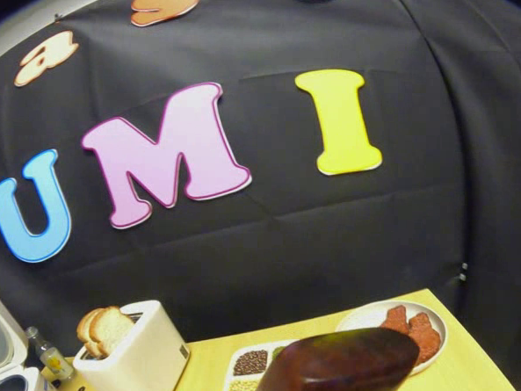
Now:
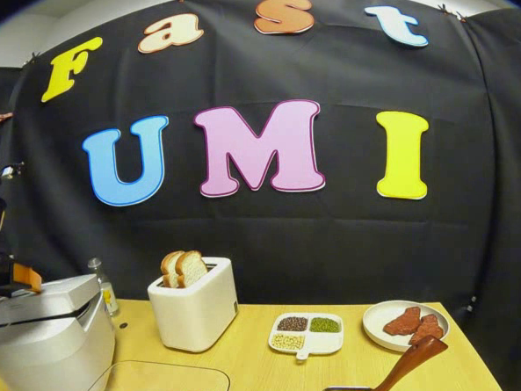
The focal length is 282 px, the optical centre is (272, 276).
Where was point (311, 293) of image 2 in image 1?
[272, 310]
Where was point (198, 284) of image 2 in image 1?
[121, 346]
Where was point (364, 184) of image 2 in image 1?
[300, 166]
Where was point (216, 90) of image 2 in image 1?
[98, 103]
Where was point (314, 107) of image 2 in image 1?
[214, 89]
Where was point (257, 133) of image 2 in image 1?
[154, 139]
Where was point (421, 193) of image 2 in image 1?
[375, 161]
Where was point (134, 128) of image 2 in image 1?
[27, 171]
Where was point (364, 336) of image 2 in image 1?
hidden
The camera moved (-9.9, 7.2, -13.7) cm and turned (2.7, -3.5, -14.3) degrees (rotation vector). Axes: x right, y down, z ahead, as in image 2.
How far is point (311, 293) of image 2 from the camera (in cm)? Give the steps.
Match in image 1: (272, 310)
Lens distortion: small
Corrected for the turn = (272, 310) rotated by (-2.7, 3.5, 14.3) degrees = (279, 325)
Disparity in x = 279 - 311 = -32 px
Pixels from centre = 279 - 272 = 7 px
Depth = (focal length * move right - pixels from centre * move ahead) / disparity = (282 * (-9.9) - 7 * (-13.7)) / (-32) = (-2791.8 - (-95.9)) / (-32) = -2695.9 / (-32) = 84.2 cm
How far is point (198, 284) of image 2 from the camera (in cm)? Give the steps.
Match in image 1: (121, 346)
Lens distortion: too large to triangulate
Depth ≈ 53.5 cm
